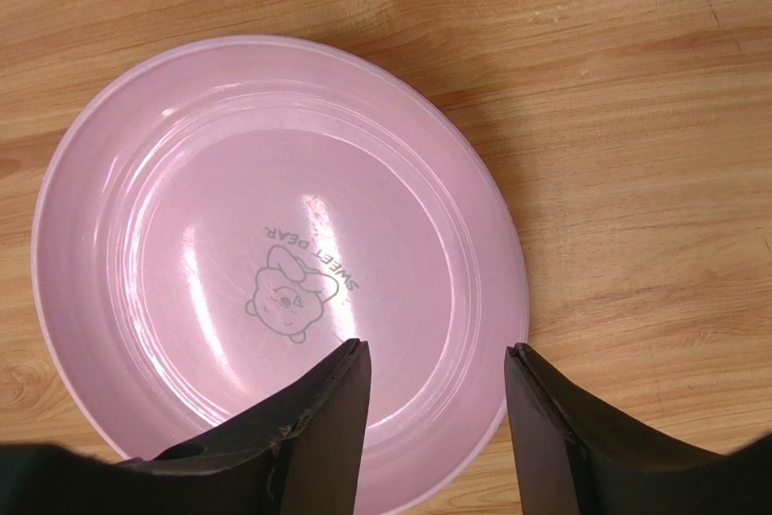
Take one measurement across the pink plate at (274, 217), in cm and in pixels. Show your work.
Actual size ≈ 18.9 cm
Opposite edges: (39, 196), (524, 339)
Size in pixels = √((524 − 39)² + (339 − 196)²) = 506 px
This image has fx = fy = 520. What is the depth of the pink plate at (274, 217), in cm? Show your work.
Distance from the camera = focal length × actual size ÷ size in pixels = 520 × 18.9 ÷ 506 = 19.4 cm
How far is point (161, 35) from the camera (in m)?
0.206
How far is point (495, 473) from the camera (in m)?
0.240
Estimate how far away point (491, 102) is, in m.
0.200
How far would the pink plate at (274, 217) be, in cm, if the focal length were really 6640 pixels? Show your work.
Distance from the camera = focal length × actual size ÷ size in pixels = 6640 × 18.9 ÷ 506 = 248.0 cm
